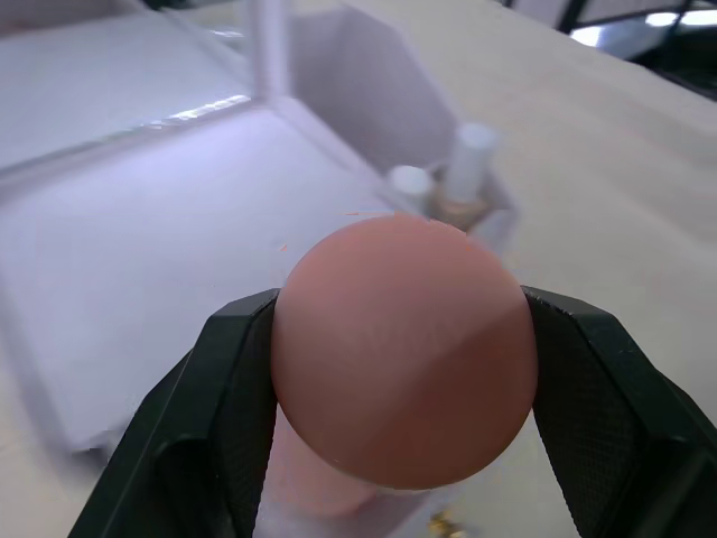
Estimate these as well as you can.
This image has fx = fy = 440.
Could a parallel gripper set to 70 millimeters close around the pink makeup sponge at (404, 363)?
Yep

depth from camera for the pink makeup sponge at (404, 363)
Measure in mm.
Roughly 80 millimeters

